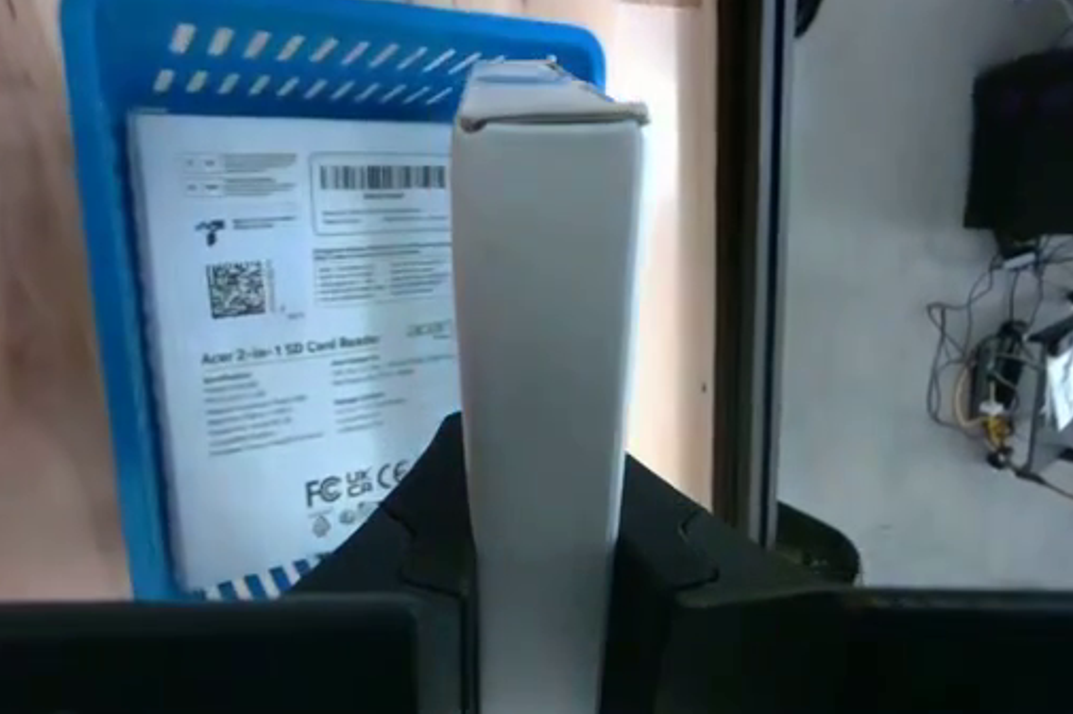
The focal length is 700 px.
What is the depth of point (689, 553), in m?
0.066
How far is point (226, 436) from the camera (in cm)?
16.8
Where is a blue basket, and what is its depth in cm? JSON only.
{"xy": [183, 45], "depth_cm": 12.9}
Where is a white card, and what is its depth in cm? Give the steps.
Position in the image: (292, 213)
Edges: (289, 119), (304, 558)
Size in pixels = √((304 - 289)² + (558 - 119)²) = 439 px
True size ≈ 11.2 cm
Distance = focal length × true size / size in pixels = 700 × 11.2 / 439 = 17.9 cm
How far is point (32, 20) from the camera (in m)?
0.153
